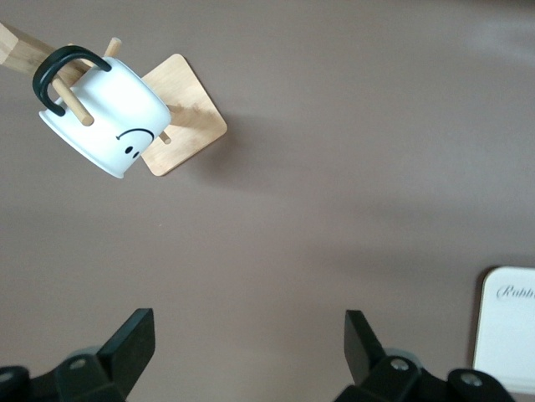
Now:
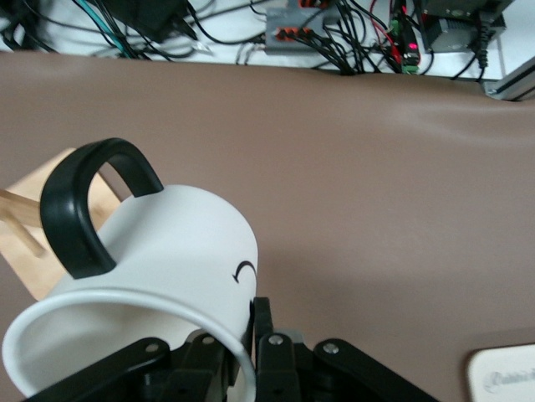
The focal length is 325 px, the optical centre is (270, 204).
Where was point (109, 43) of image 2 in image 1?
out of view
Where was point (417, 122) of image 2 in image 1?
[503, 45]
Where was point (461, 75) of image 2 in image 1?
out of view
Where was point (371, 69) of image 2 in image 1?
out of view
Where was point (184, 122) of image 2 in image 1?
[268, 35]
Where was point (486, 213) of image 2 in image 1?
out of view
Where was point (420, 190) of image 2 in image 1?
[485, 119]
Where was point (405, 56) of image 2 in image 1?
out of view
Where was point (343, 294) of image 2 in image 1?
[388, 203]
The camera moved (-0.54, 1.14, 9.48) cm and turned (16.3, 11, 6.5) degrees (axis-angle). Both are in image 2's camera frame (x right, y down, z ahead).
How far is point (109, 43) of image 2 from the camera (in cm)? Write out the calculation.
Match in image 1: out of view, so can't triangulate
Depth by eye ≈ 52.4 cm
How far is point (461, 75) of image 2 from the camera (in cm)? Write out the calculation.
Match in image 1: out of view, so can't triangulate
Depth by eye ≈ 58.0 cm
